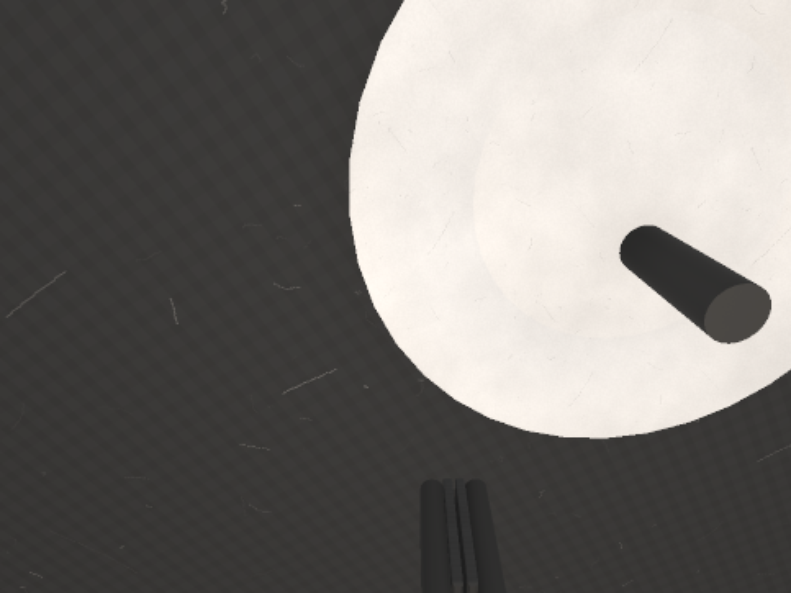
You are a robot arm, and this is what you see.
Input: Give me the depth of the plate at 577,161.
Output: About 19.5 centimetres from the camera.
Input: In the wrist view, how should the gripper be shifted to sit in line with the cylinder?
Output: Jog 8.1 centimetres to the right and 3.7 centimetres up.
Input: If you want to line up with the plate, is it a left or a right move?
Output: That's right.
Input: how far in front of the tool tip is the cylinder, along the approach
Output: Approx. 5.6 centimetres.
Input: The spot at 713,249 — how much sideways and how much up or down to line up?
Output: Roughly 11.8 centimetres to the right and 3.1 centimetres up.
Input: From the camera's perspective on the wrist, up or down to point at the plate?
Output: Shift up.
